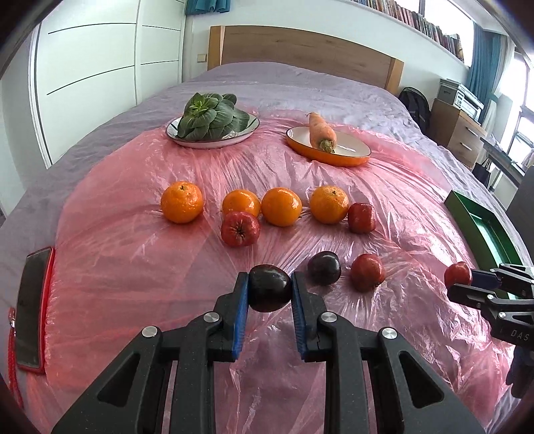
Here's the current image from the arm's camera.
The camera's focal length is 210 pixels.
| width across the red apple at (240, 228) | 3.3 cm. |
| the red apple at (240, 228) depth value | 16.8 cm. |
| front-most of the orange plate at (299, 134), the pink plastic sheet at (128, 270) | The pink plastic sheet. |
